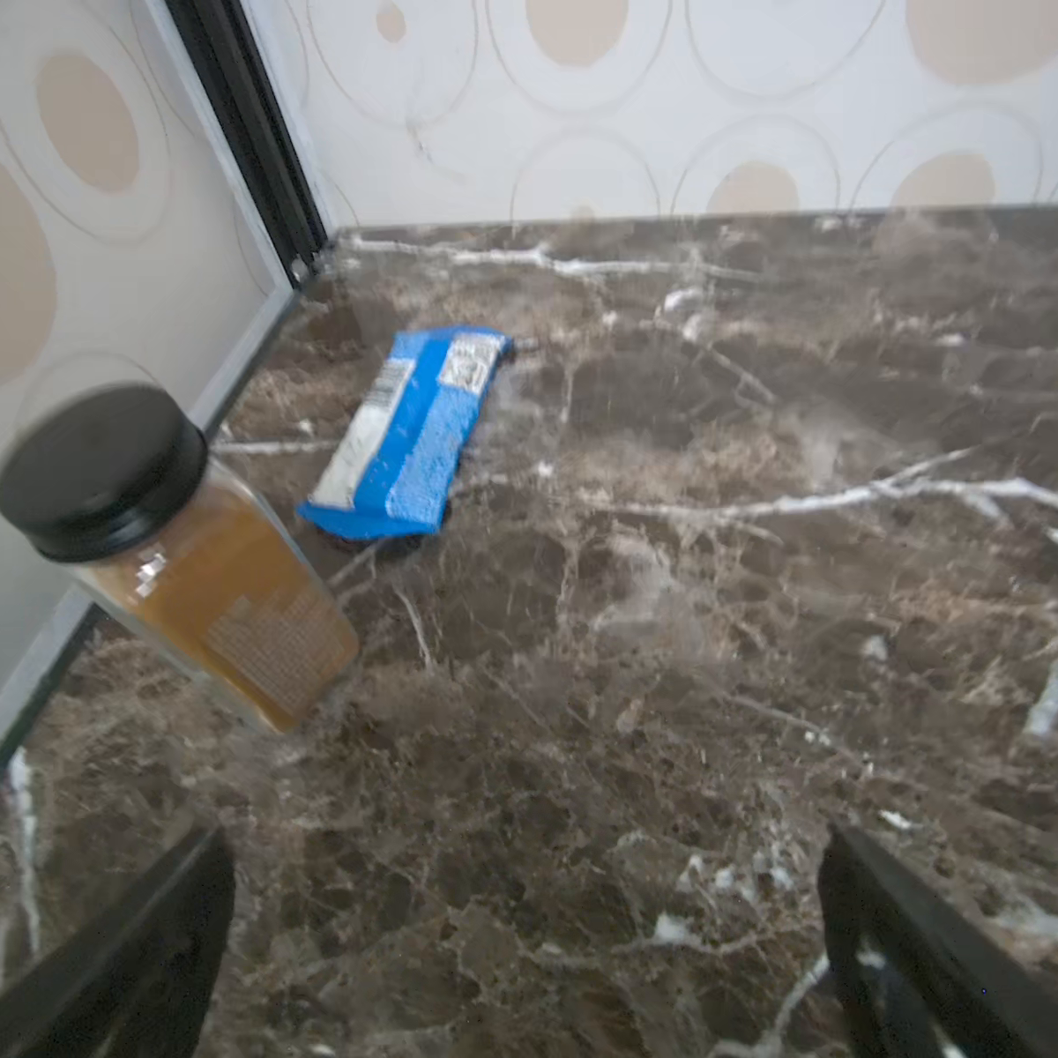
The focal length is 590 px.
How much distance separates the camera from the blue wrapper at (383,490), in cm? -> 24.4
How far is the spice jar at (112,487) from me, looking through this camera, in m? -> 0.128
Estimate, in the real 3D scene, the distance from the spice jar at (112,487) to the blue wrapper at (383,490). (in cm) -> 12.0
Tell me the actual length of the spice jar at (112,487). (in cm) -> 10.5
